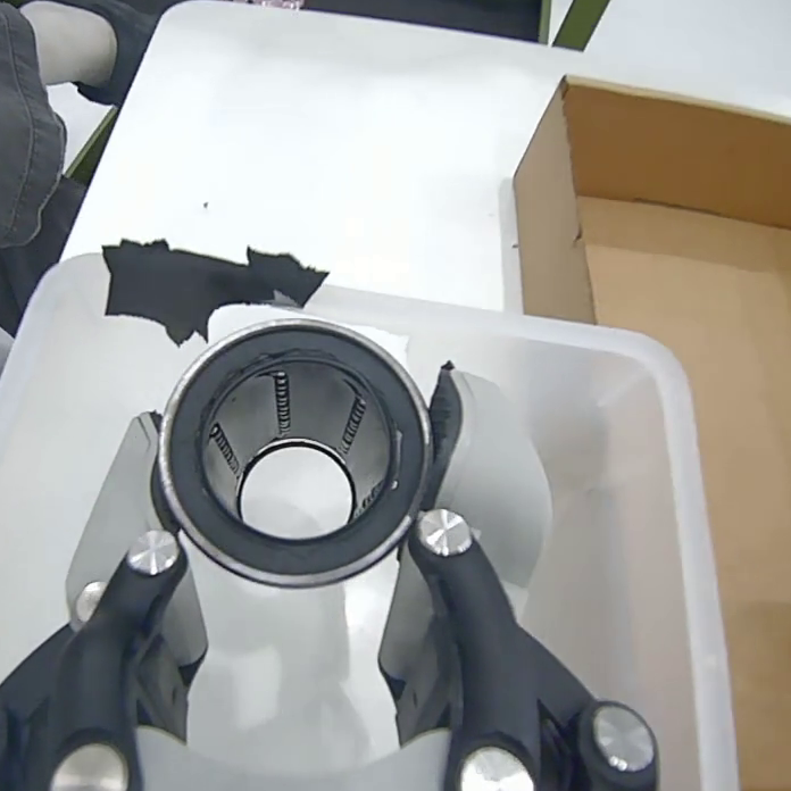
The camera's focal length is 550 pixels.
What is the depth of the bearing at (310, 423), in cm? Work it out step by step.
True size ≈ 5.3 cm
Edges: (230, 572), (358, 334)
Apparent size = sqrt((358 - 230)^2 + (572 - 334)^2) = 270 px
Distance from the camera = focal length * true size / apparent size = 550 * 5.3 / 270 = 10.8 cm
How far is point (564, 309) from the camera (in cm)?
23.2
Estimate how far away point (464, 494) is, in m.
0.100
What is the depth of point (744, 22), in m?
1.677
